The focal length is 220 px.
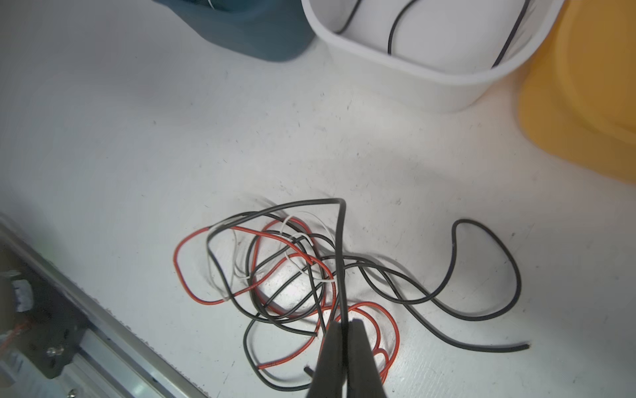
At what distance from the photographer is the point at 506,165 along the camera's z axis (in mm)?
180

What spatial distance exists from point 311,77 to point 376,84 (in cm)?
7.4

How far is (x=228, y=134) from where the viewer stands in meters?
0.24

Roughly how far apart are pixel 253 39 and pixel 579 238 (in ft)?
1.00

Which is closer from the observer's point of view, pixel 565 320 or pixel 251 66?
pixel 565 320

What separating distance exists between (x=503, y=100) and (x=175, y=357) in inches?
14.95

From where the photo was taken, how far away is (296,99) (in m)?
0.23

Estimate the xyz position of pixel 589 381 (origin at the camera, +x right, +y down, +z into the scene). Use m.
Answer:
(0.171, 0.112, 0.150)

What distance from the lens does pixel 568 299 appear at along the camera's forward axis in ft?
0.52

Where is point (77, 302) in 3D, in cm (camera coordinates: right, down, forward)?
(-30.0, 10.3, 25.4)

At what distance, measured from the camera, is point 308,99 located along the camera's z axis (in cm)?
22.4

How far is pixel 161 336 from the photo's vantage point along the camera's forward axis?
23.1cm

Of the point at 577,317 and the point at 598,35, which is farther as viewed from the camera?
the point at 577,317

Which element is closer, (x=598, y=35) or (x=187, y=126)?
(x=598, y=35)

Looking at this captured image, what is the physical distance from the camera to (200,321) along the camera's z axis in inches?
8.98

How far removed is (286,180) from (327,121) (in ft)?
0.22

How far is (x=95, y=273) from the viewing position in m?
0.26

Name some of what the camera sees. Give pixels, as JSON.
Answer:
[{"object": "black cable", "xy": [337, 246]}]
